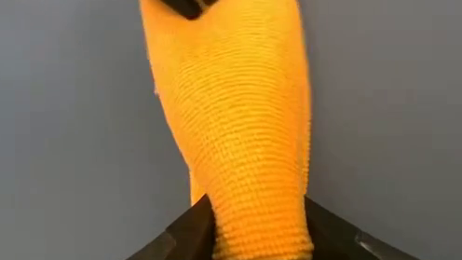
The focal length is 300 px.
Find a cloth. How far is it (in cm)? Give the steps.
Pixel: (228, 56)
Edges: (176, 140), (310, 120)
Apparent size = √((310 − 176)² + (140 − 120)²) = 135 px
Physical size ≈ 4.9 cm
Depth = focal length × physical size ÷ apparent size = 300 × 4.9 ÷ 135 = 10.9 cm
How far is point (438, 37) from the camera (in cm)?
11.6
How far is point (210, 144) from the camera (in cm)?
9.5
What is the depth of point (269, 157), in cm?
9.1
